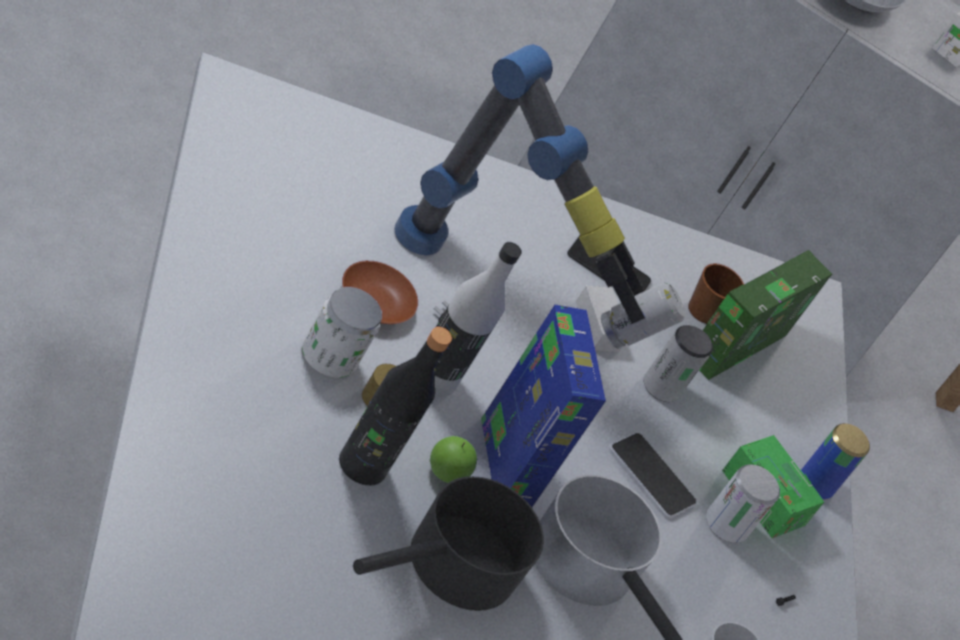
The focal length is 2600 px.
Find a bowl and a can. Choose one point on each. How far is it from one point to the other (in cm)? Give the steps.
Bowl: pixel (384, 289), depth ~ 403.8 cm
Can: pixel (678, 363), depth ~ 406.7 cm
Difference across the image ~ 47.3 cm
Depth difference = 406.7 - 403.8 = 2.9 cm
Total distance = sqrt(difference across the image**2 + depth difference**2) = sqrt(47.3**2 + 2.9**2) = 47.4 cm
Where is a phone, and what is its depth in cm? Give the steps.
Pixel: (653, 475)
Edge pixels: (622, 438), (683, 511)
Apparent size = sqrt((683 - 622)**2 + (511 - 438)**2) = 95 px
Physical size ~ 14.9 cm
Depth = focal length * physical size / apparent size = 2600 * 14.9 / 95 = 407.8 cm
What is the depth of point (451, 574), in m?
3.646
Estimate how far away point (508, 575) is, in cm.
363.8
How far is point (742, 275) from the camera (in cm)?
441.3
